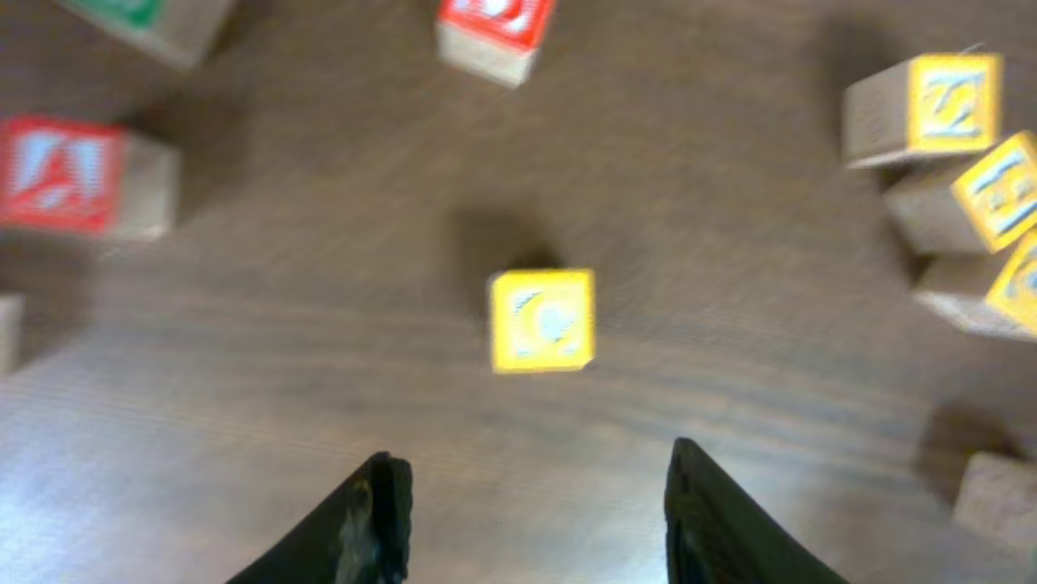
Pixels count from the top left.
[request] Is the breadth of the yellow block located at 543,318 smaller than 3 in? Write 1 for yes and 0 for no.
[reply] 1
